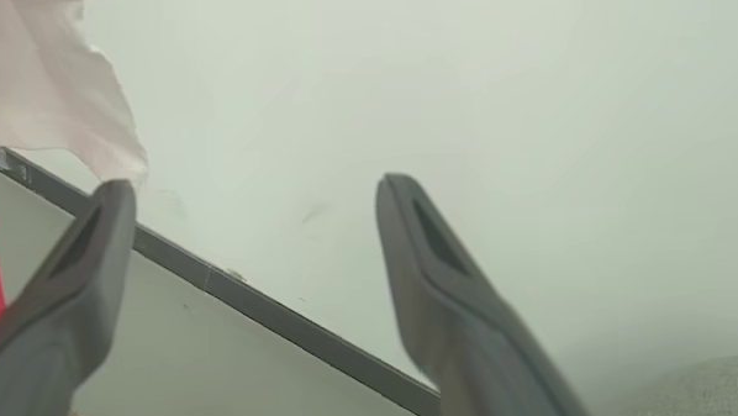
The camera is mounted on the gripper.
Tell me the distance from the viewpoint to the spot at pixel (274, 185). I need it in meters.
0.62 m
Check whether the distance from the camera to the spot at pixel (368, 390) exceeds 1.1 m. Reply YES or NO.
NO
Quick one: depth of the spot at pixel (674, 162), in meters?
0.49 m
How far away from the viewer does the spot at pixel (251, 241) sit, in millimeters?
667 mm
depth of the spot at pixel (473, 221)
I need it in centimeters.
56 cm
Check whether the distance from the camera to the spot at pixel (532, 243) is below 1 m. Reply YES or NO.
YES
